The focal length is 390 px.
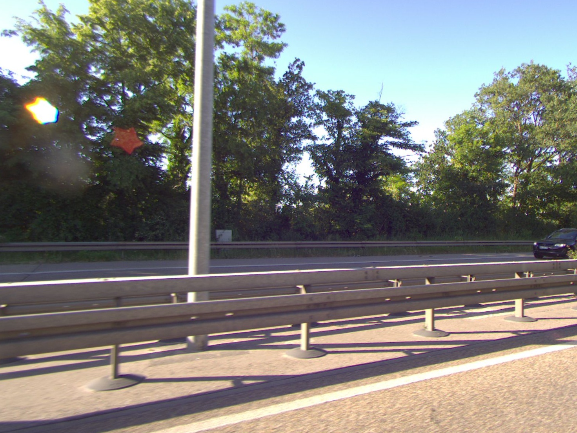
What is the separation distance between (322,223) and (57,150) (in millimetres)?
14230

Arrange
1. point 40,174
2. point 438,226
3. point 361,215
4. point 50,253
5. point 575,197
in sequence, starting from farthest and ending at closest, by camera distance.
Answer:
1. point 575,197
2. point 438,226
3. point 361,215
4. point 40,174
5. point 50,253

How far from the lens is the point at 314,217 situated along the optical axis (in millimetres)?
24013

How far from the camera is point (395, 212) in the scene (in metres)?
26.2

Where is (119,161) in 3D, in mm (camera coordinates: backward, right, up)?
(-17722, -7344, 2297)

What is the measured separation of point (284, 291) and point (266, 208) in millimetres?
16161

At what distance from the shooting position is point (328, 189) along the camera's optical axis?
27.4 m

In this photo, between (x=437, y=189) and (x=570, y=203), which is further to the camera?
(x=570, y=203)

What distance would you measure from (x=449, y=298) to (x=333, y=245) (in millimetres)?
15510

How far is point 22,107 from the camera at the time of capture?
1586 centimetres

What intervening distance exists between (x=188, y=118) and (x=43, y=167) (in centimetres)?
1574

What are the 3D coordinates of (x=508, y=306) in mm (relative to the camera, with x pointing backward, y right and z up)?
(-7192, 4320, -1679)

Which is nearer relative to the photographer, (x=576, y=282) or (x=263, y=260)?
(x=576, y=282)

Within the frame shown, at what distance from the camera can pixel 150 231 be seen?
1943 cm

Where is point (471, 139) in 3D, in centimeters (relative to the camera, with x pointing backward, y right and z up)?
(-2879, 1412, 567)

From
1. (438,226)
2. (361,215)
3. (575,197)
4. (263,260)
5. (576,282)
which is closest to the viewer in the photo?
(576,282)

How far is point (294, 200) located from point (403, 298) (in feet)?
59.4

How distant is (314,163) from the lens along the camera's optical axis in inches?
1043

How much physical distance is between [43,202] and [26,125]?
3.69 meters

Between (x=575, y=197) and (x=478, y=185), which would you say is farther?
(x=575, y=197)

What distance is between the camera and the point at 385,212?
26.2 metres

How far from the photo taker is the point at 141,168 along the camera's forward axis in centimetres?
1810

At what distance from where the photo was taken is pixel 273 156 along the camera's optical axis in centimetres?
2493
